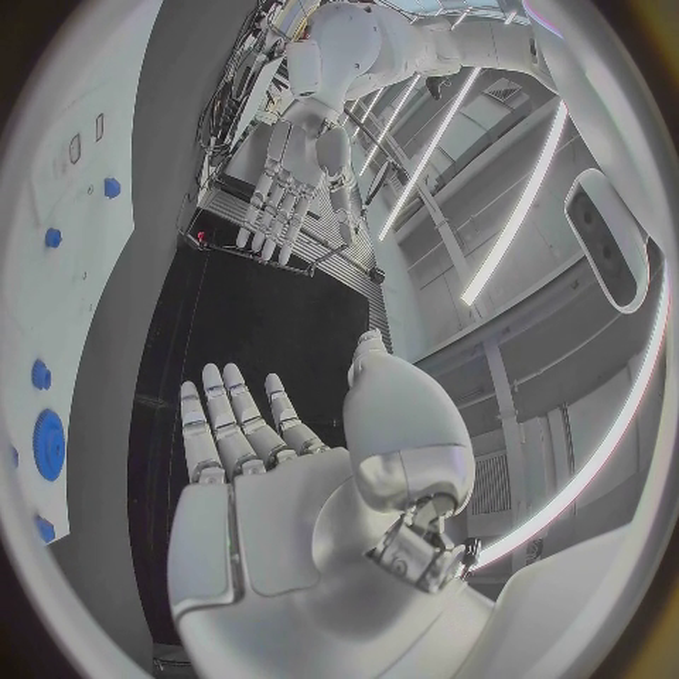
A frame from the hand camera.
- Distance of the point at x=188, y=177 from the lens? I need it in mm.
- 387 millimetres or so.
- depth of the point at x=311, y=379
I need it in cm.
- The point at x=311, y=379 sits about 104.7 centimetres away.
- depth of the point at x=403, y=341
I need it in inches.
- 85.3 inches from the camera.
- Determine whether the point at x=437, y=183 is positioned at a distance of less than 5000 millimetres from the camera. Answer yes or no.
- yes
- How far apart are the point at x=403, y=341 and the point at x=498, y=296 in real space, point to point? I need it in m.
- Around 1.545 metres.
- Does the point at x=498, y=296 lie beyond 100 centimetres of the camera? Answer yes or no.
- yes
